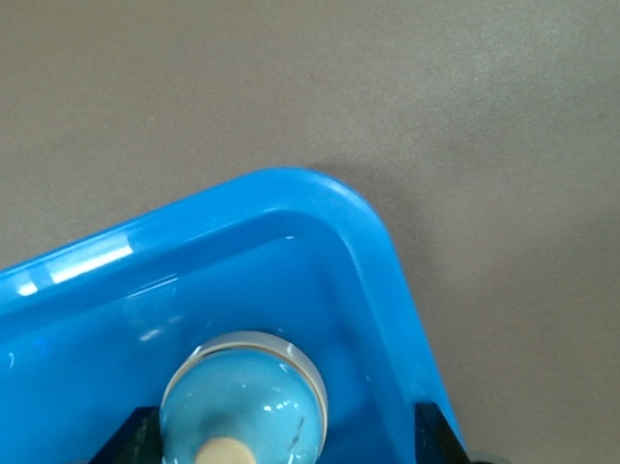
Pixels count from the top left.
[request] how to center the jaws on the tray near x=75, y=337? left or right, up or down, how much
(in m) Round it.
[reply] 0.09 metres to the left and 0.02 metres up.
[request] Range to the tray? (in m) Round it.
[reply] 0.17 metres.
